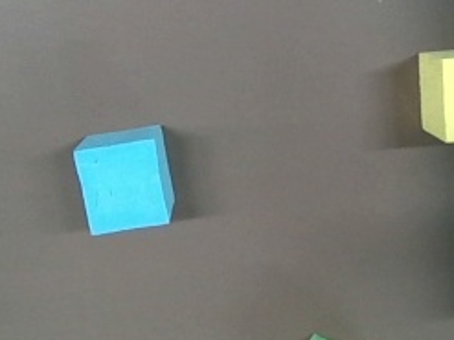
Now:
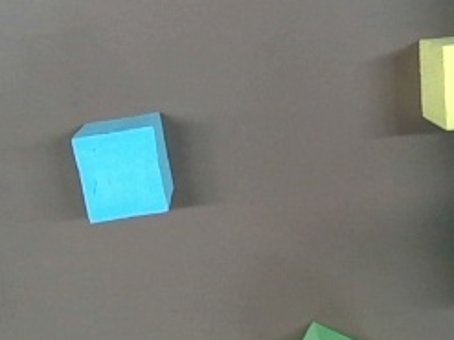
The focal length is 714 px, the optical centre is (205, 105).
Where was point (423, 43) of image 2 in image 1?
[422, 56]
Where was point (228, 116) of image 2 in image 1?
[229, 129]
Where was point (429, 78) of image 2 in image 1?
[428, 91]
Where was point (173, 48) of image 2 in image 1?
[174, 61]
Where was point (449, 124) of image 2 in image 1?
[448, 136]
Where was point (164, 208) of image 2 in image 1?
[165, 220]
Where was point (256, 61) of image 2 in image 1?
[256, 74]
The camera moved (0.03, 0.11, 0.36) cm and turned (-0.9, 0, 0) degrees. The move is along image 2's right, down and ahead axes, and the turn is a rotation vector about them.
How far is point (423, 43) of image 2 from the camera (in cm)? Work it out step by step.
Match in image 1: (422, 56)
Lens distortion: small
Corrected for the turn = (422, 56) rotated by (0.9, 0, 0) degrees = (422, 45)
Shift in y = 45 - 43 = 2 px, too small to triangulate
Estimated depth ≈ 53.1 cm
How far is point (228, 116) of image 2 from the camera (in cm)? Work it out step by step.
Match in image 1: (229, 129)
Lens distortion: small
Corrected for the turn = (229, 129) rotated by (0.9, 0, 0) degrees = (229, 118)
Shift in y = 118 - 116 = 2 px, too small to triangulate
Estimated depth ≈ 55.0 cm
